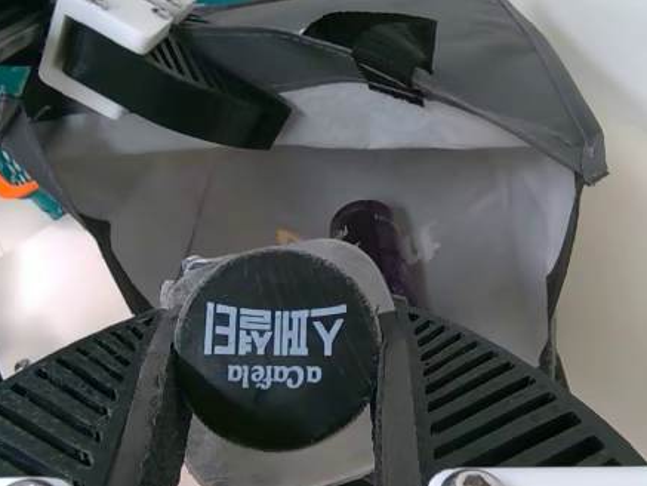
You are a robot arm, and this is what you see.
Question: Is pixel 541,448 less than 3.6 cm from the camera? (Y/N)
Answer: N.

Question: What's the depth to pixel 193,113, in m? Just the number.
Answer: 0.240

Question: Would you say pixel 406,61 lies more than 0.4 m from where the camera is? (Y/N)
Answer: N.

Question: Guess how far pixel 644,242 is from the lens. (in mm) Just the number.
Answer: 470

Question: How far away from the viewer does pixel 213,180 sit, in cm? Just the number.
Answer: 49.4

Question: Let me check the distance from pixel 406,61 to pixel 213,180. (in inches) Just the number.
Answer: 11.4

